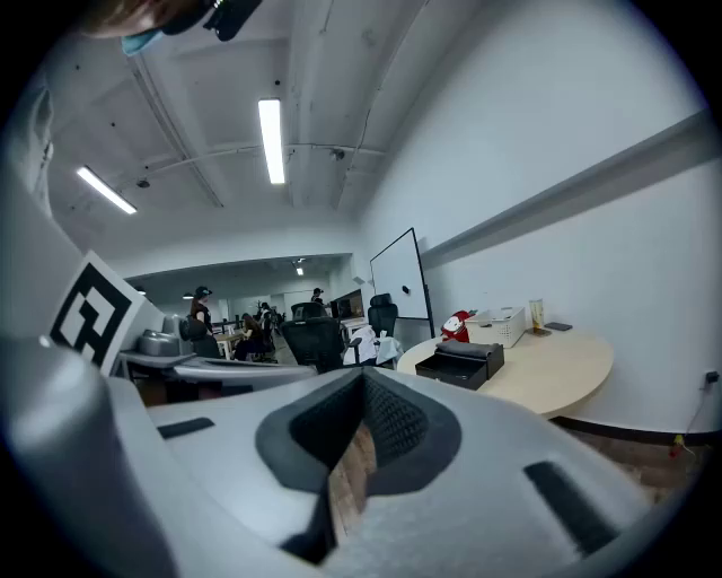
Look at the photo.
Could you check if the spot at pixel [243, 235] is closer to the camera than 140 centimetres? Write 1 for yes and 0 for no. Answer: 0
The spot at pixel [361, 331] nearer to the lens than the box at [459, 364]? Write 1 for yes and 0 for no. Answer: 0
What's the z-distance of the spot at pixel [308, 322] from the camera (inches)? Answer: Roughly 47.7 inches.
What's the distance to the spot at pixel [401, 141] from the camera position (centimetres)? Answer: Its depth is about 167.0 centimetres.
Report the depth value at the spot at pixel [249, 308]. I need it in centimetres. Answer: The depth is 443.6 centimetres.
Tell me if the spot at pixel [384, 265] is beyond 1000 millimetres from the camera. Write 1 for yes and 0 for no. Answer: 1
